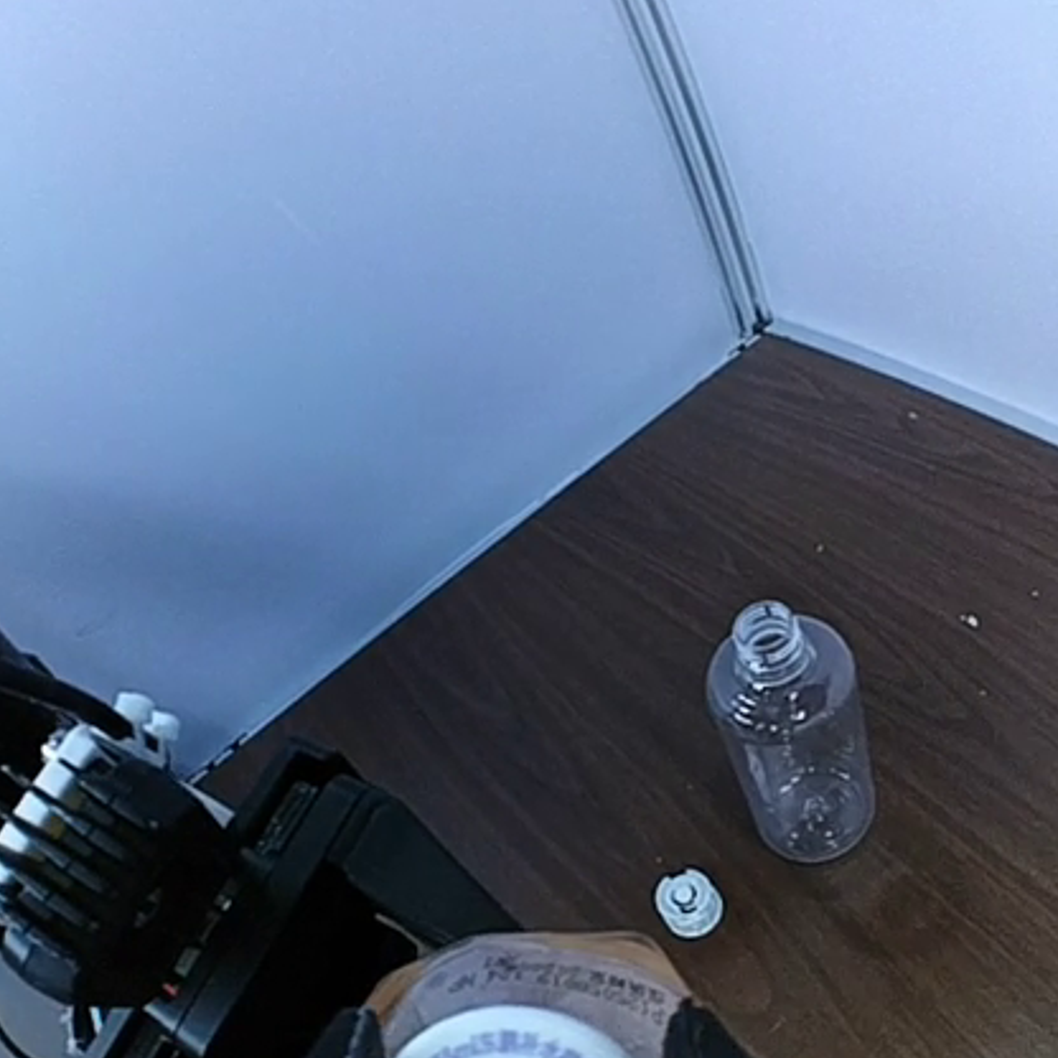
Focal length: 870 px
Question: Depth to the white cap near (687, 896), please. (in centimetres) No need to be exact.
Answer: approx. 43 centimetres

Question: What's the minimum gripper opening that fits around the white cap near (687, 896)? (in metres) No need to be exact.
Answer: approx. 0.03 metres

